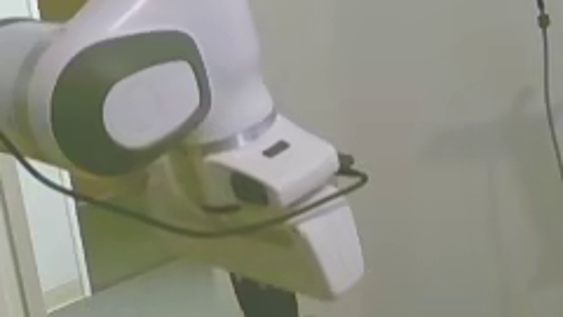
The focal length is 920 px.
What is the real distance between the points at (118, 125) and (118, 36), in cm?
5.6
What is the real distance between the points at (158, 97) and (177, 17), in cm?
5.7
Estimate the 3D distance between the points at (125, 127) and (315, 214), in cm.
14.5
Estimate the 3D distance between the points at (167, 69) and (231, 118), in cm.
7.4
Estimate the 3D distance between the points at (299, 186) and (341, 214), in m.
0.04
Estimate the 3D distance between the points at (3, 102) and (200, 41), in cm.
13.3
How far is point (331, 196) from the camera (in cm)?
63.5
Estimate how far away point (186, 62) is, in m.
0.57
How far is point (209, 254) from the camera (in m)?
0.73
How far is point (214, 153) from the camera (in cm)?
63.1
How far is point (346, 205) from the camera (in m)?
0.64
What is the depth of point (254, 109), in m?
0.63
